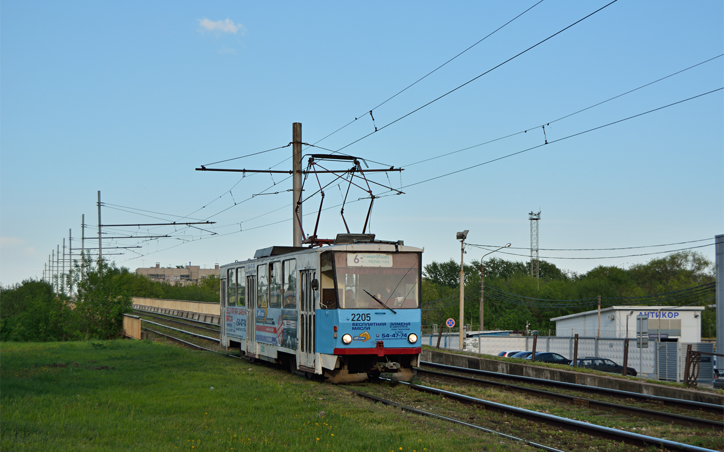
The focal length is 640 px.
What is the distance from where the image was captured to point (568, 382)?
14.9 meters

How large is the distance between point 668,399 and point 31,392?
11.8m

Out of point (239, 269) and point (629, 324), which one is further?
point (629, 324)

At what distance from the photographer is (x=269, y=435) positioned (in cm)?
853

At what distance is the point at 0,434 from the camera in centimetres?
811

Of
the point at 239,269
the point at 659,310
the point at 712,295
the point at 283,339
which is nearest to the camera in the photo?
the point at 283,339

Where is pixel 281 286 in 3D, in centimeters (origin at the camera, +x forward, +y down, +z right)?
(1684, 159, -212)

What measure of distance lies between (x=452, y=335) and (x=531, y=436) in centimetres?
3785

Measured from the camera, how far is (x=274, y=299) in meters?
17.4

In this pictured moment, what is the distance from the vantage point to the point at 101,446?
7641mm

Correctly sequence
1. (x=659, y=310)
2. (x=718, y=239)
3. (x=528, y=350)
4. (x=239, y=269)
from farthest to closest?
(x=659, y=310), (x=528, y=350), (x=718, y=239), (x=239, y=269)

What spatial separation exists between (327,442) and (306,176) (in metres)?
17.6

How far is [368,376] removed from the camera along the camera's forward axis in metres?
15.5

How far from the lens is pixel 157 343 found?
27.7 metres

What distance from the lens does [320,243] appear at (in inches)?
670

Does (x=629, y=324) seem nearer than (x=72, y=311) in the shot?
No

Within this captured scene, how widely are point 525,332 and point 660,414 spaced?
6244cm

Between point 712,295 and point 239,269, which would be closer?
point 239,269

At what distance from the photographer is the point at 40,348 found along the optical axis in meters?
26.0

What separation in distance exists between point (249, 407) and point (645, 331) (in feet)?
82.8

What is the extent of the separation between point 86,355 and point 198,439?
15.2 meters

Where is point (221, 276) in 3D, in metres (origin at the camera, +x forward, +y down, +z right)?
(23.05, 1.83, -5.07)

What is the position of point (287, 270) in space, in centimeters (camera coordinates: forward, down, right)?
(1645, 114, -191)
